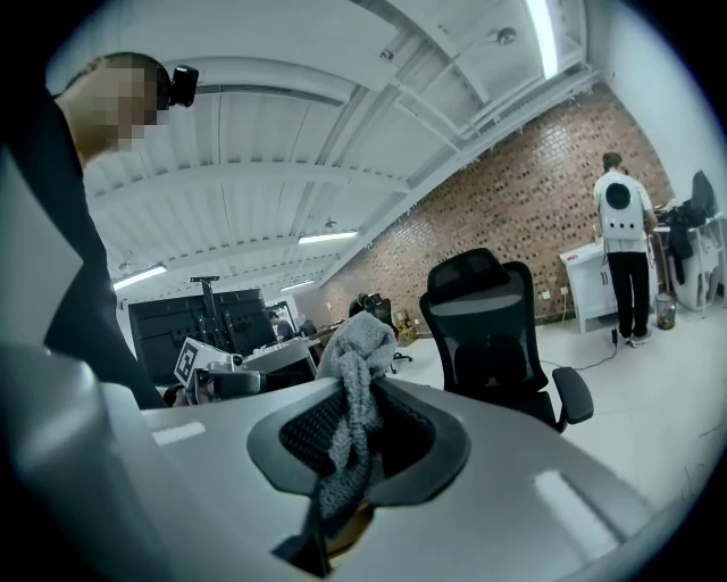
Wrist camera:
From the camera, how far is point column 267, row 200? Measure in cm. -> 200.4 cm
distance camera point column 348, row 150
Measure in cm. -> 172.6 cm
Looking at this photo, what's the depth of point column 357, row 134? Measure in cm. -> 153.1 cm
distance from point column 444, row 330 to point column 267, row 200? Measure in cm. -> 254.2 cm
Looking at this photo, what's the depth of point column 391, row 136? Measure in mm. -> 1690 mm
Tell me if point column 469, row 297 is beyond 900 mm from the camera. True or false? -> False
